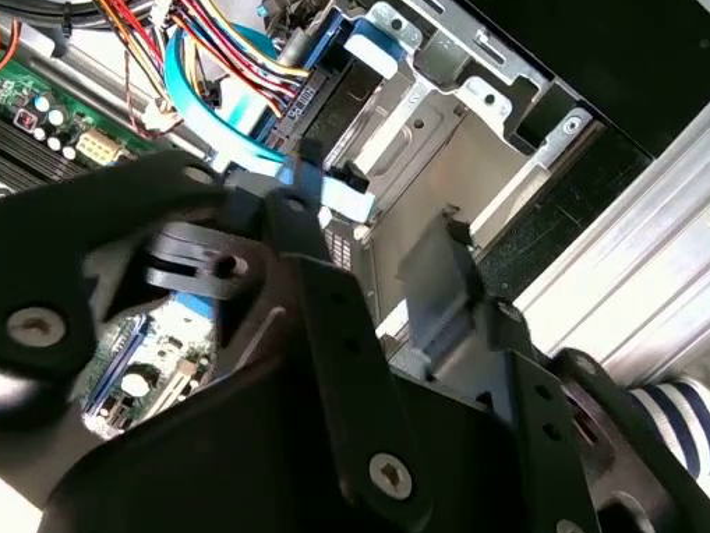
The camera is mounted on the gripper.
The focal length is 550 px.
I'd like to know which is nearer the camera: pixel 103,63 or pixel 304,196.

pixel 304,196

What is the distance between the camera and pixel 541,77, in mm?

approx. 156 mm

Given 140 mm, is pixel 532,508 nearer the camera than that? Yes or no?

yes

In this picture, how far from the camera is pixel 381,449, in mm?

approx. 68 mm

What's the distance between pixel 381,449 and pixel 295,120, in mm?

approx. 127 mm

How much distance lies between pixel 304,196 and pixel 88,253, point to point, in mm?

approx. 53 mm

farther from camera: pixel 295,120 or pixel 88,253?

pixel 295,120

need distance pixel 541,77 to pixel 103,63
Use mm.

approx. 255 mm

